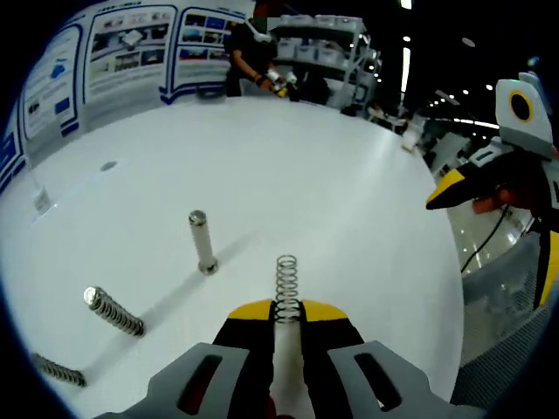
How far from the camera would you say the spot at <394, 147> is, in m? 0.676
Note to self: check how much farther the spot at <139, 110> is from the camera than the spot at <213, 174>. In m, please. 0.333
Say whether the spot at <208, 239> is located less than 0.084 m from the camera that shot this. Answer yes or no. no
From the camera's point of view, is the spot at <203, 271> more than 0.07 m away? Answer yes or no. yes
